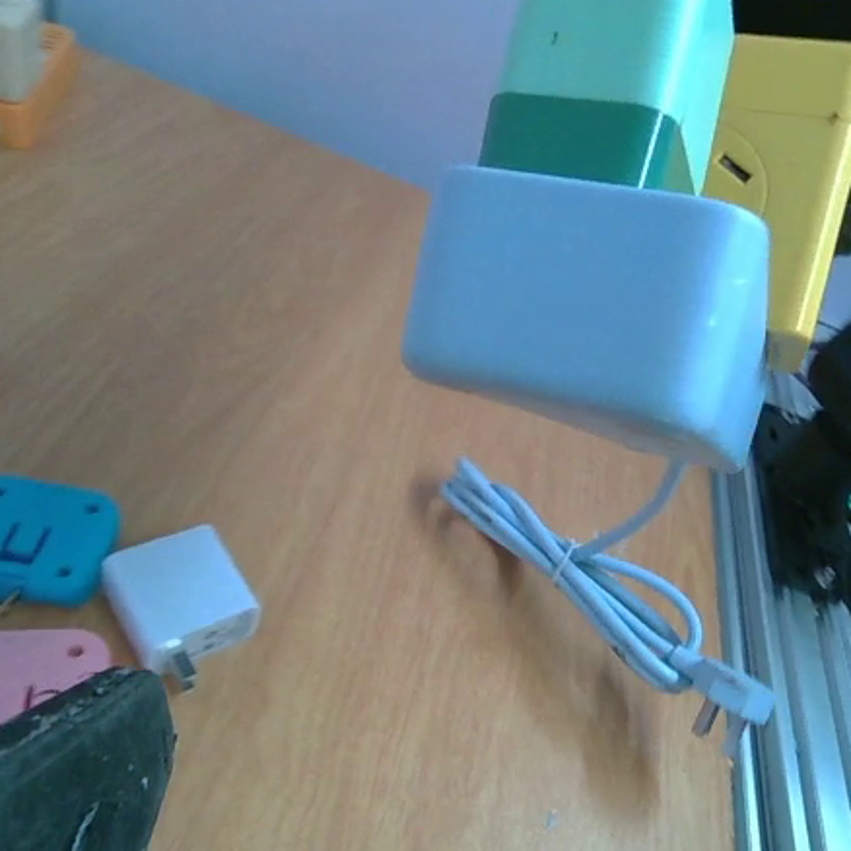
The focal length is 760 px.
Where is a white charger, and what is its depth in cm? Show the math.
Location: (177, 589)
Edge pixels: (152, 540), (209, 653)
Size in pixels = sqrt((209 - 152)**2 + (653 - 540)**2) = 127 px
Actual size ~ 5.6 cm
Distance from the camera = focal length * actual size / size in pixels = 760 * 5.6 / 127 = 33.5 cm
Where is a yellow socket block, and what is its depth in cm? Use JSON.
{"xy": [793, 113], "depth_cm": 14.9}
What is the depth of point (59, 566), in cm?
32.8
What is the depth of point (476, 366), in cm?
9.3
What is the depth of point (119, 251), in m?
0.508
